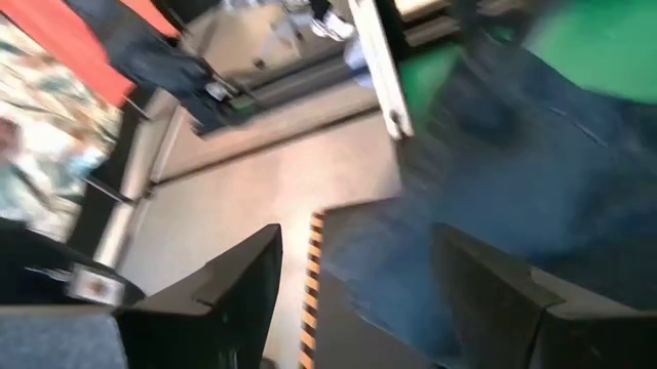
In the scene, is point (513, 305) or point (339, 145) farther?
point (339, 145)

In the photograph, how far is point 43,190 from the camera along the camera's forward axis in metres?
1.537

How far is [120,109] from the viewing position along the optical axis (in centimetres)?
215.3

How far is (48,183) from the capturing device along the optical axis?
155.9cm

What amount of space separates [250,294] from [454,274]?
56mm

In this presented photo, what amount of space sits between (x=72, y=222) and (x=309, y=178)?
47.27 inches

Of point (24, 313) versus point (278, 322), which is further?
point (278, 322)

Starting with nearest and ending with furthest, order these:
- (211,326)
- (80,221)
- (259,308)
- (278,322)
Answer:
(211,326) < (259,308) < (278,322) < (80,221)

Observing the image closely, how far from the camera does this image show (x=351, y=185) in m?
1.356

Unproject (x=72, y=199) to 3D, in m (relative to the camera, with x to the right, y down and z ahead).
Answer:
(-1.271, 0.066, 1.638)

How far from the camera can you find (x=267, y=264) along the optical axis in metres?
0.083

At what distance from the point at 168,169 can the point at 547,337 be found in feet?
7.243

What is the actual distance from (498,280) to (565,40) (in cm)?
32.0

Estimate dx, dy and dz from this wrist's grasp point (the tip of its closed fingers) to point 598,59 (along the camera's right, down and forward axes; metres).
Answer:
(0.210, -0.121, 0.160)

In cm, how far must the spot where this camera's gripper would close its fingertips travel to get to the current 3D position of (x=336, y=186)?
127.8

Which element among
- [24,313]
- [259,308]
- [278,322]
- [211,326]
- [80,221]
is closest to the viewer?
[24,313]

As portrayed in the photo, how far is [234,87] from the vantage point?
432 mm

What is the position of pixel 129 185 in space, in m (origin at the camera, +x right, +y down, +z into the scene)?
(-1.177, -0.006, 1.964)

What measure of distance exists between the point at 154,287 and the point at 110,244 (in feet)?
1.542

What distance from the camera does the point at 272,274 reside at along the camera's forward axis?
8.9cm

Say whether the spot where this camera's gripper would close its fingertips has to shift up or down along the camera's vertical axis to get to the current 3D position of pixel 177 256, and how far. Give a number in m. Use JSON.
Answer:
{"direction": "down", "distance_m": 0.312}

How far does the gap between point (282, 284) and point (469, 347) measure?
1.202 m

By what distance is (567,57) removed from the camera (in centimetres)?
28.3

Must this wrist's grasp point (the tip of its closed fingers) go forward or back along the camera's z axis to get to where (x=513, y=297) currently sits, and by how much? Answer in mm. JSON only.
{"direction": "back", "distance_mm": 41}

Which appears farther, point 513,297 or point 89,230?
point 89,230

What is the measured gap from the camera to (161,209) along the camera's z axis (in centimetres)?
182.2

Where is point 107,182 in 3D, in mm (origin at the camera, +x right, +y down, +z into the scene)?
(-1234, -17, 1846)
